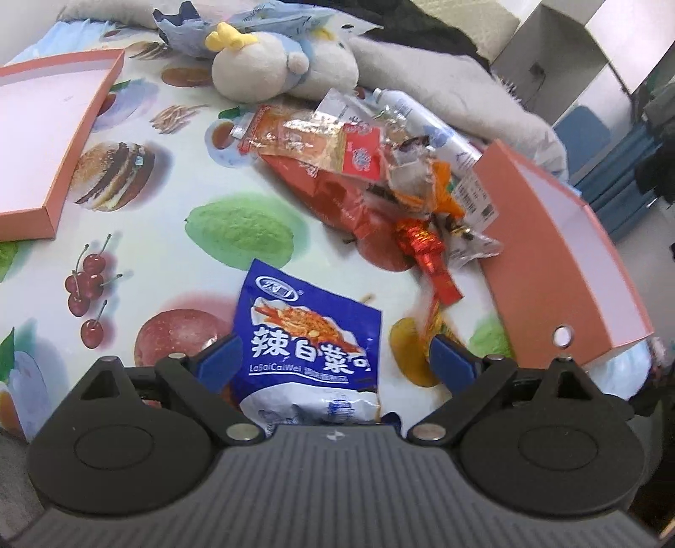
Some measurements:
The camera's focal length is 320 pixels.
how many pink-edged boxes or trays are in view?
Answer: There are two.
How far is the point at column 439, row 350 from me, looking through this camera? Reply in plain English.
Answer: The camera is 5.1 inches from the point at column 439, row 350.
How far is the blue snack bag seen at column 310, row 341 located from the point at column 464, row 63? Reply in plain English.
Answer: Around 36.8 inches, point to point.
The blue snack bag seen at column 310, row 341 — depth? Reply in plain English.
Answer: That's 8.0 inches.
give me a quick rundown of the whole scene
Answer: A gripper is over a surface with a colorful food-print cover, with a blue and white packet between its jaws. A pile of assorted snack packets lies behind that, with a pink-edged box on either side. Plush toys and rumpled fabric are at the back.
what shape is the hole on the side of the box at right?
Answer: Round
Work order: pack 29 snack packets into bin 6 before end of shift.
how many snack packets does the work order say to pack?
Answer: It says to pack 29 snack packets.
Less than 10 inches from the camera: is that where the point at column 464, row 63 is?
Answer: No.
